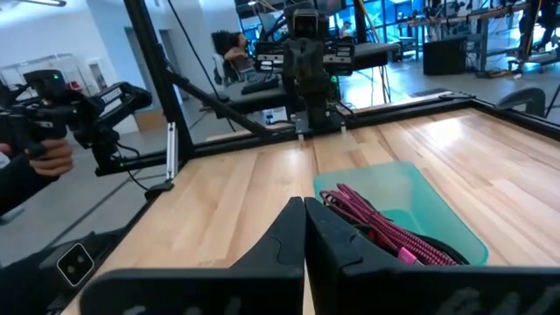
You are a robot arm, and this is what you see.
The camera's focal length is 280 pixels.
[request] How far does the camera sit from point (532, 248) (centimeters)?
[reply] 28.3cm
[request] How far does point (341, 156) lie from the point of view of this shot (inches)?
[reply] 23.0in
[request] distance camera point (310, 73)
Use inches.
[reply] 20.4in
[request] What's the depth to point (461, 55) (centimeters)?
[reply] 409.3cm
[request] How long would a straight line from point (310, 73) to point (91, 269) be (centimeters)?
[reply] 46.2cm
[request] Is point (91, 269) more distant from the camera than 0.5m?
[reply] No
